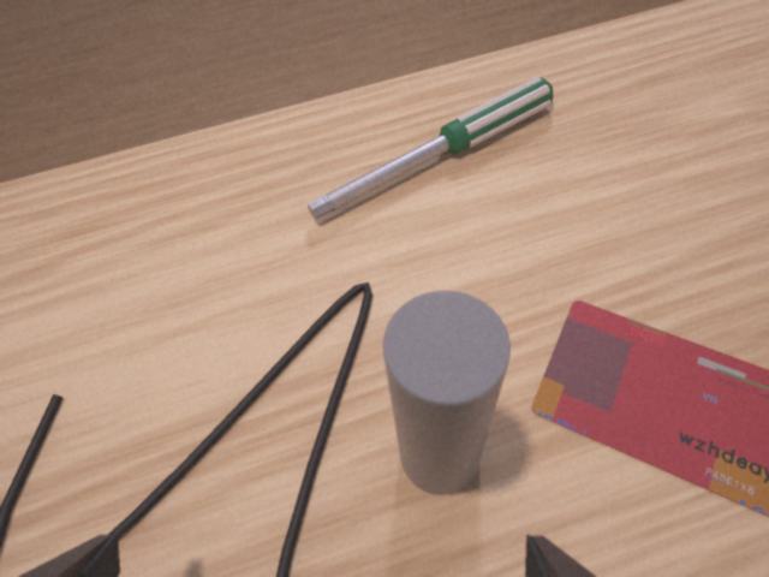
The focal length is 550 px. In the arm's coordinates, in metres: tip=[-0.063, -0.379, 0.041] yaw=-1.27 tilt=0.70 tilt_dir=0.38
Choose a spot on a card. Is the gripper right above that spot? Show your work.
Card: pixel (662, 402)
Spot straight below the gripper: (344, 570)
Error right in the picture ≈ 0.116 m
Error up in the picture ≈ 0.055 m
Picture right, in the arm's axes = (cos(yaw), sin(yaw)) = (cos(-1.27), sin(-1.27)) = (0.296, -0.955)
Picture up, in the arm's axes = (-sin(yaw), cos(yaw)) = (0.955, 0.296)
Move = error right * picture right + error up * picture up = 0.116 * (0.296, -0.955) + 0.055 * (0.955, 0.296) = (0.087, -0.095) m
Target = tip + move = (-0.063, -0.379) + (0.087, -0.095) = (0.024, -0.474) m
Distance to move = sqrt(0.087^2 + (-0.095)^2) = 0.129 m
Lined up (within 0.02 m)? 0.129 >= 0.02, so no
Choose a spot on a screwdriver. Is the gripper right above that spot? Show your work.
Screwdriver: pixel (448, 141)
Spot straight below the gripper: (344, 570)
Error right in the picture ≈ 0.045 m
Error up in the picture ≈ 0.185 m
Picture right, in the arm's axes = (cos(yaw), sin(yaw)) = (cos(-1.27), sin(-1.27)) = (0.296, -0.955)
Picture up, in the arm's axes = (-sin(yaw), cos(yaw)) = (0.955, 0.296)
Move = error right * picture right + error up * picture up = 0.045 * (0.296, -0.955) + 0.185 * (0.955, 0.296) = (0.190, 0.012) m
Target = tip + move = (-0.063, -0.379) + (0.190, 0.012) = (0.127, -0.367) m
Distance to move = sqrt(0.190^2 + 0.012^2) = 0.190 m
Lined up (within 0.02 m)? 0.190 >= 0.02, so no
